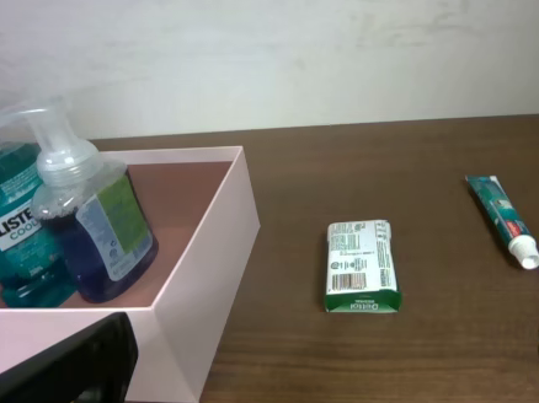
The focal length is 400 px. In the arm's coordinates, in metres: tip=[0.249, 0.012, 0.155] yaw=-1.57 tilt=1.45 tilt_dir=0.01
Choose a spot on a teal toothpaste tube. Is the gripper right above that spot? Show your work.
Teal toothpaste tube: pixel (484, 183)
Where the gripper would land: below the picture
Error right in the picture ~ 0.151 m
Error up in the picture ~ 0.300 m
Picture right, in the arm's axes = (cos(yaw), sin(yaw)) = (cos(-1.57), sin(-1.57)) = (0.001, -1.000)
Picture up, in the arm's axes = (-sin(yaw), cos(yaw)) = (1.000, 0.001)
Move = error right * picture right + error up * picture up = 0.151 * (0.001, -1.000) + 0.300 * (1.000, 0.001) = (0.300, -0.151) m
Goal = tip + move = (0.249, 0.012) + (0.300, -0.151) = (0.549, -0.139) m
Distance to move = sqrt(0.300**2 + (-0.151)**2) = 0.336 m
Lined up (within 0.02 m)? 0.336 >= 0.02, so no
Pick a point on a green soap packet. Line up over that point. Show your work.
Green soap packet: pixel (361, 291)
Where the gripper would land: below the picture
Error right in the picture ~ 0.013 m
Error up in the picture ~ 0.146 m
Picture right, in the arm's axes = (cos(yaw), sin(yaw)) = (cos(-1.57), sin(-1.57)) = (0.001, -1.000)
Picture up, in the arm's axes = (-sin(yaw), cos(yaw)) = (1.000, 0.001)
Move = error right * picture right + error up * picture up = 0.013 * (0.001, -1.000) + 0.146 * (1.000, 0.001) = (0.146, -0.013) m
Goal = tip + move = (0.249, 0.012) + (0.146, -0.013) = (0.395, -0.001) m
Distance to move = sqrt(0.146**2 + (-0.013)**2) = 0.147 m
Lined up before the move (within 0.02 m)? 0.147 >= 0.02, so no
